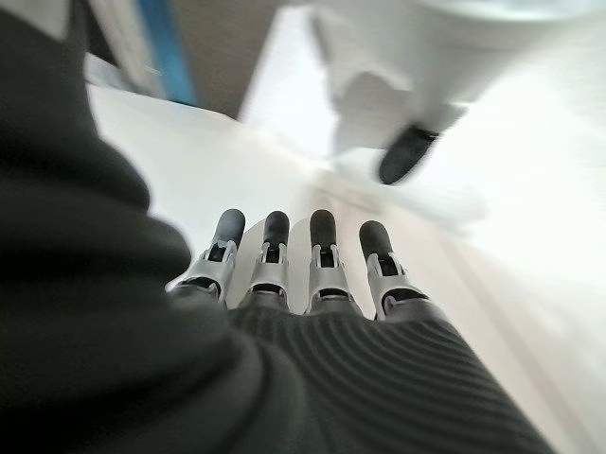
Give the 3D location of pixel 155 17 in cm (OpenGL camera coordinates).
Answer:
(-13.4, 23.1, -31.0)

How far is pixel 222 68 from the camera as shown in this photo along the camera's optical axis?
0.55m

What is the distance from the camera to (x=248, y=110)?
54.0 cm

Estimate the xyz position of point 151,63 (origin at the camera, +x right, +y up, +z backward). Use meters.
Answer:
(-0.150, 0.196, -0.338)

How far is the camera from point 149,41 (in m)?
0.32

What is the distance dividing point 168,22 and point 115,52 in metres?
0.07

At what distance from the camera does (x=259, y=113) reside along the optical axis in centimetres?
53.5

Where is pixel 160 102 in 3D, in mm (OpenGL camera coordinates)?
(-152, 163, -368)

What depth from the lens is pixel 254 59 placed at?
0.53m

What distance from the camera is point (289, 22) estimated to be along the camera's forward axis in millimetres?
489

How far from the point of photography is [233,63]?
54.0cm

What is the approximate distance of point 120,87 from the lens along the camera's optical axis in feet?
1.17

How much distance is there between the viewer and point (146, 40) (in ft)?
1.04
